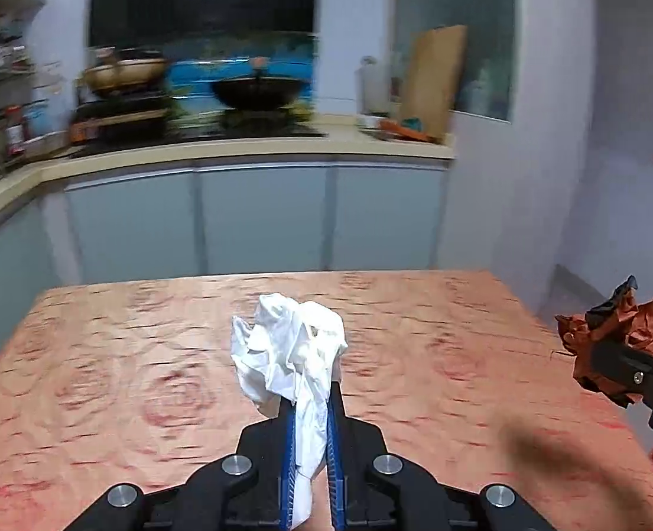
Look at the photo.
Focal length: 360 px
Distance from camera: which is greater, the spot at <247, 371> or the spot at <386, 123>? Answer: the spot at <386, 123>
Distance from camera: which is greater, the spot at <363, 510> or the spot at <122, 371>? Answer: the spot at <122, 371>
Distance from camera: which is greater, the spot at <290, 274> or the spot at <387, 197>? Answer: the spot at <387, 197>
